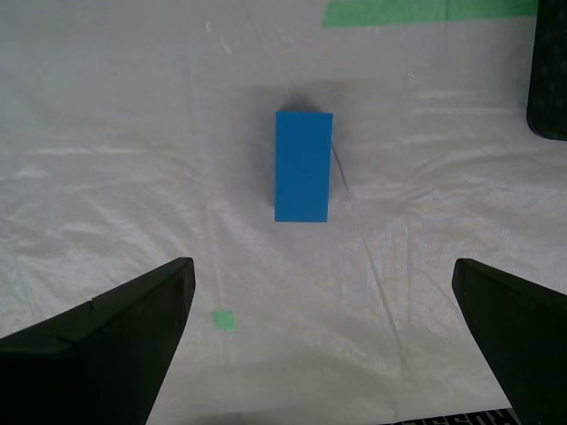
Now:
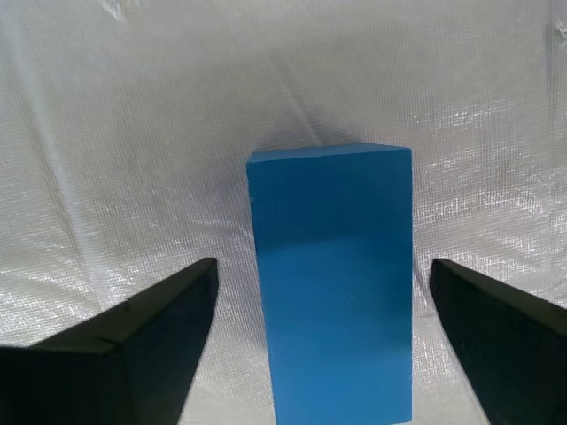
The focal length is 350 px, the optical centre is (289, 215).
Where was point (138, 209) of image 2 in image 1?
[225, 131]
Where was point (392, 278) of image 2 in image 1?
[322, 159]
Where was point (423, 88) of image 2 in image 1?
[351, 93]
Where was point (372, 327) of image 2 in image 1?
[314, 177]
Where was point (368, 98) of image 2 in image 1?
[327, 95]
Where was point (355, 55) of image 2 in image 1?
[323, 76]
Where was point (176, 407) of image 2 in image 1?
on the gripper
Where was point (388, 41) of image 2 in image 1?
[337, 72]
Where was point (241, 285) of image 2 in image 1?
[263, 172]
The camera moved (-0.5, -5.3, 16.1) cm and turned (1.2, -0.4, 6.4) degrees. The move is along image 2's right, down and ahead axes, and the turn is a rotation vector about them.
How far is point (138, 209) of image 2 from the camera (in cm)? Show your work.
In image 1: (225, 131)
Lens distortion: small
Without the rotation = (225, 131) rotated by (-1.2, 0.4, -6.4) degrees = (219, 146)
Disparity in x = 219 - 138 = 81 px
Pixels from centre = 219 - 289 = -70 px
Depth = (focal length · move right - pixels from centre · move ahead) / disparity = (350 · (-0.5) - (-70) · 16.1) / 81 = (-175 - (-1127)) / 81 = 952 / 81 = 11.8 cm
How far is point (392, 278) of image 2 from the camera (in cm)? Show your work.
In image 1: (322, 159)
Lens distortion: small
Without the rotation = (322, 159) rotated by (-1.2, 0.4, -6.4) degrees = (318, 163)
Disparity in y = 163 - 278 = -115 px
Pixels from centre = 163 - 215 = -52 px
Depth = (focal length · move down - pixels from centre · move ahead) / disparity = (350 · (-5.3) - (-52) · 16.1) / (-115) = (-1855 - (-837.2)) / (-115) = -1017.8 / (-115) = 8.9 cm
